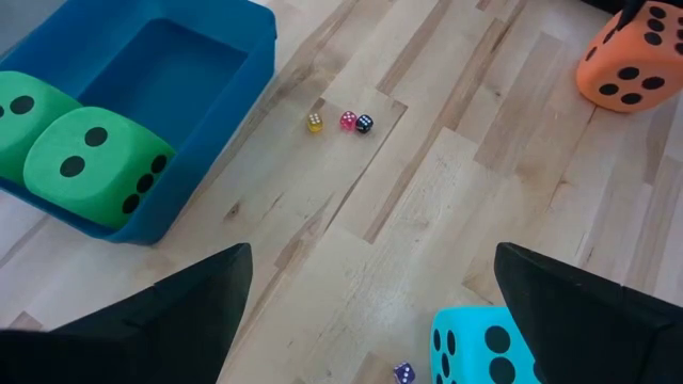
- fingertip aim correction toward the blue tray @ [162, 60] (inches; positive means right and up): [-8.5, 2.6]
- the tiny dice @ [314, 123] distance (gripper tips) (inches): 10.6
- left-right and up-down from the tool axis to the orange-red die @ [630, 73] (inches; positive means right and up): [11.0, 2.1]
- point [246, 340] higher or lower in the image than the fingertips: lower
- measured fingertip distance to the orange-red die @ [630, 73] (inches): 15.6
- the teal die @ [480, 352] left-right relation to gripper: right
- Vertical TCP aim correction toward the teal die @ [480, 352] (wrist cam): down
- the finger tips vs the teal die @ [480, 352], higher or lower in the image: higher
